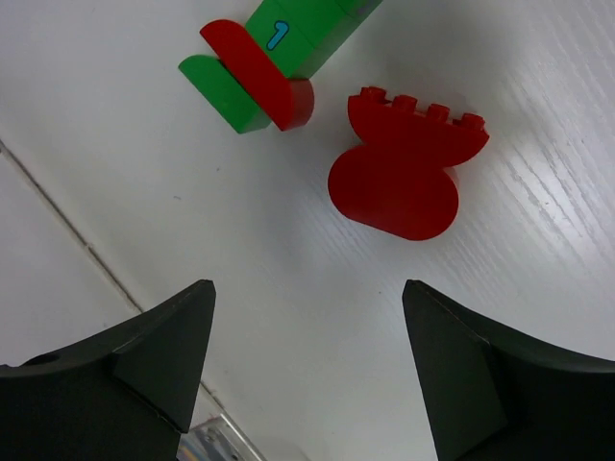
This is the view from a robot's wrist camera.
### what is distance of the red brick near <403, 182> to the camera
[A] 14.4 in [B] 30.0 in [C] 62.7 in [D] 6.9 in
D

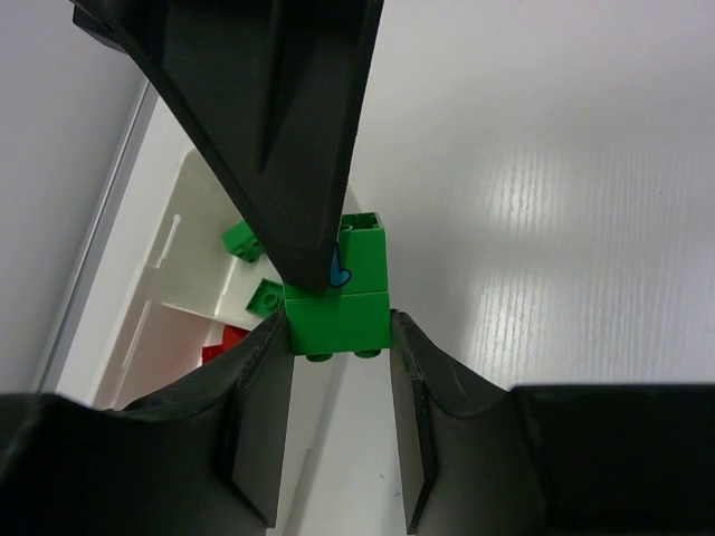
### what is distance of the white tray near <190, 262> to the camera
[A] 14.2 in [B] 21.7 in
A

